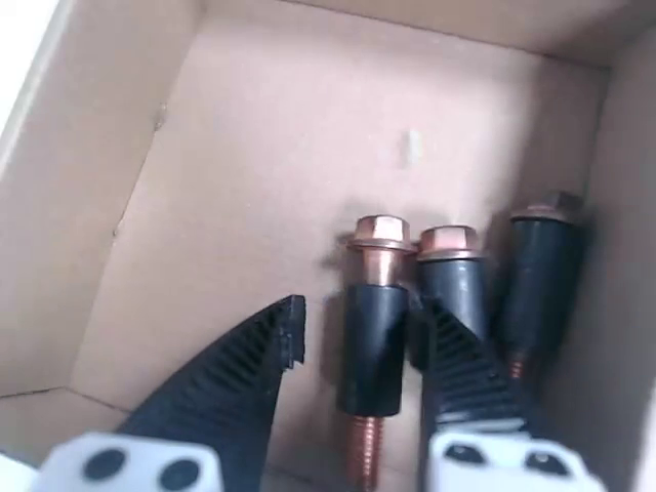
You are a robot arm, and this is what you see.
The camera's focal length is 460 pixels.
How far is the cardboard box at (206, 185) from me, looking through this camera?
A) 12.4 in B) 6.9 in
B)
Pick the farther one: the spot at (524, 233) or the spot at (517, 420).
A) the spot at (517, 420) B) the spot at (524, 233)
B)
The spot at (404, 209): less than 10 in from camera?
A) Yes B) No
A)
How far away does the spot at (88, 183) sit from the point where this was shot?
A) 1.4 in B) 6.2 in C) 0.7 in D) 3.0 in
B)
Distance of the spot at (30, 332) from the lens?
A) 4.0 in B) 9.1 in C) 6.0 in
C)
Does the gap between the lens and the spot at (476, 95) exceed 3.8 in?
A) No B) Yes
B)
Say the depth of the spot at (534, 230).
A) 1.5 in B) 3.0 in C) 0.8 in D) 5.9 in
D)
